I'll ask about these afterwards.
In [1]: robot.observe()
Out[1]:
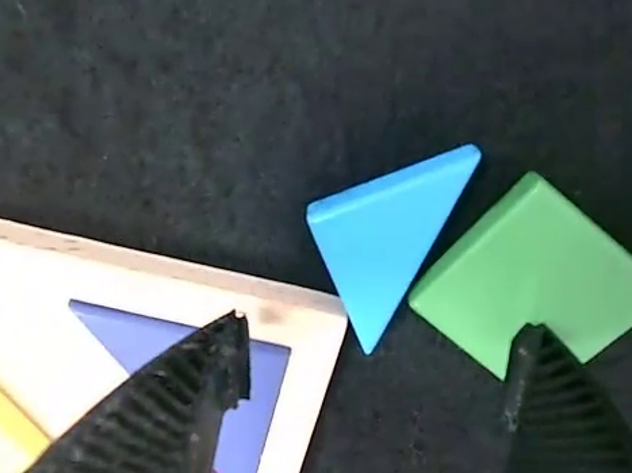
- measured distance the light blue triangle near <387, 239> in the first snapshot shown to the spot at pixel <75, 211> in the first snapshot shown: 2.6 in
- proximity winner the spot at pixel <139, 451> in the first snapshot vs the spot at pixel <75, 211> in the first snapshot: the spot at pixel <139, 451> in the first snapshot
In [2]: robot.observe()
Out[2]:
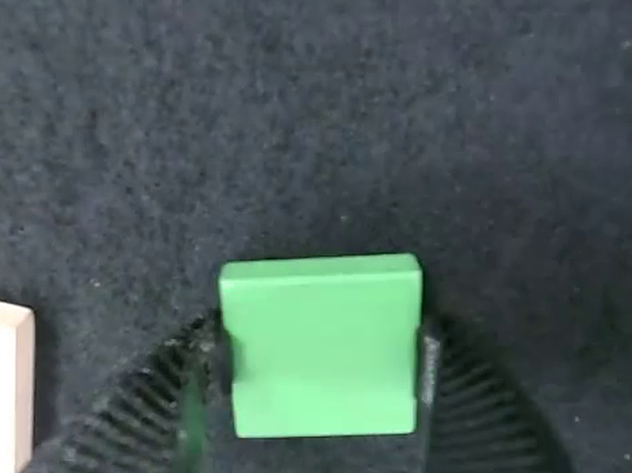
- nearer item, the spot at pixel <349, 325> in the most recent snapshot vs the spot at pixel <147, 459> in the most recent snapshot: the spot at pixel <147, 459> in the most recent snapshot
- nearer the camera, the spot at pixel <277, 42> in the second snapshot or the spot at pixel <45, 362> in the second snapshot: the spot at pixel <277, 42> in the second snapshot
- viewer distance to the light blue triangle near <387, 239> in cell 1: 4.8 in
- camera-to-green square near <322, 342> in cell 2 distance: 4.5 in
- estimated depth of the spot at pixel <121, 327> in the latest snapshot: 4.8 in
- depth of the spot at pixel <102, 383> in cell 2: 5.0 in
